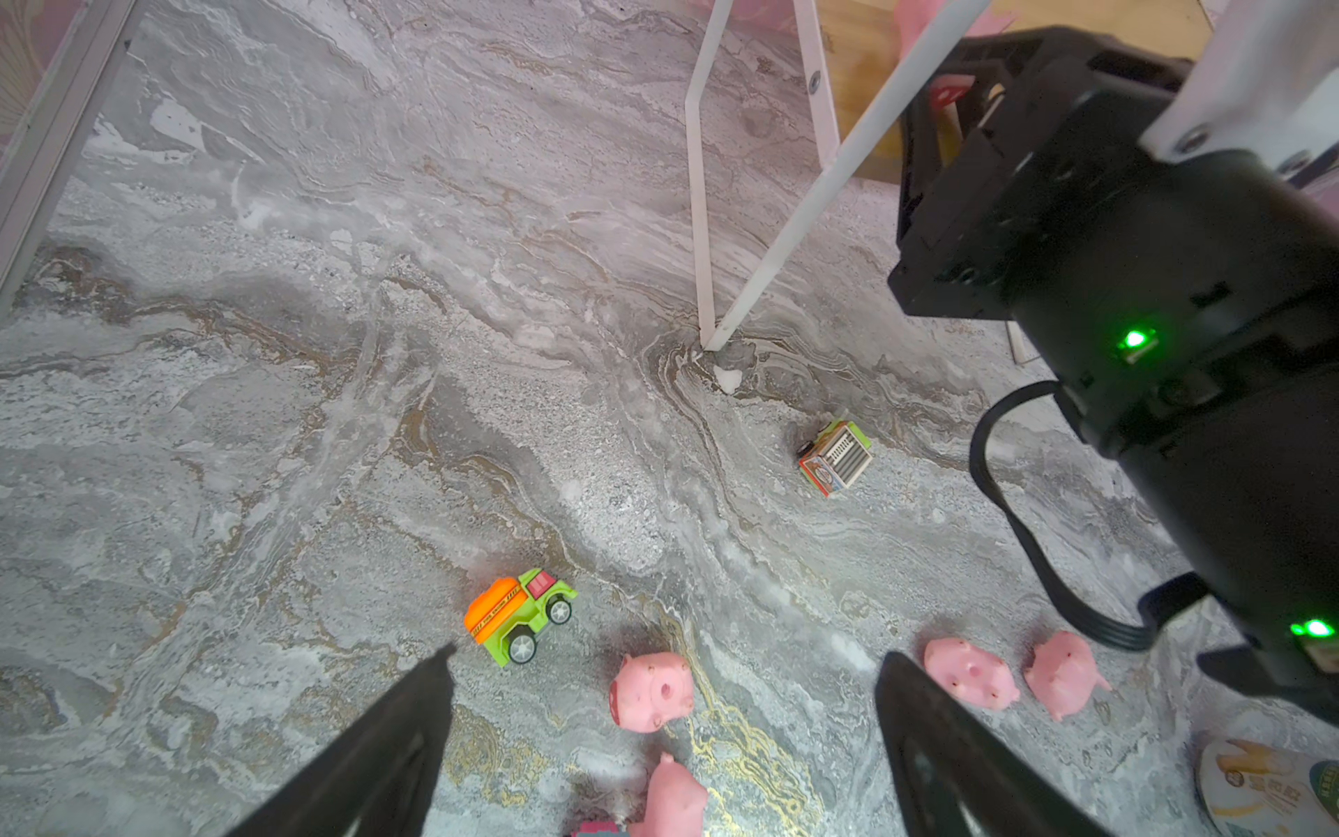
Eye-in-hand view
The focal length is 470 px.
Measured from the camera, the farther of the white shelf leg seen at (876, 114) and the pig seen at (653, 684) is the pig.
